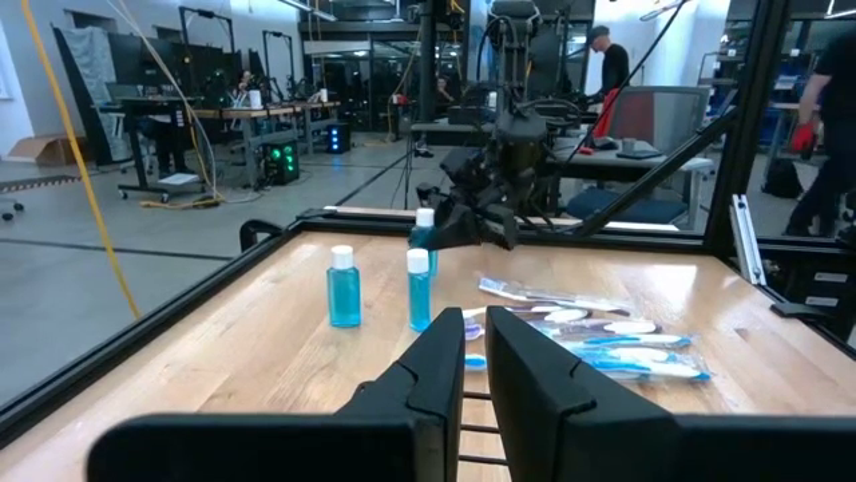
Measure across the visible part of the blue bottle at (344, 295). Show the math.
Physical size ≈ 9.3 cm
Edge pixels: (344, 245), (344, 327)
Size in pixels = 327 − 245 = 82 px
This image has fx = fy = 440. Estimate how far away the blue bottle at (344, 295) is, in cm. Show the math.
Distance = focal length × physical size ÷ size in pixels = 440 × 9.3 ÷ 82 = 49.9 cm
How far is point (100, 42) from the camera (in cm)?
471.4
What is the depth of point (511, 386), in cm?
8.3
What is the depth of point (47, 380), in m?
0.36
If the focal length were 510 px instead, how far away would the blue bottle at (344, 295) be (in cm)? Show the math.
Distance = focal length × physical size ÷ size in pixels = 510 × 9.3 ÷ 82 = 57.8 cm
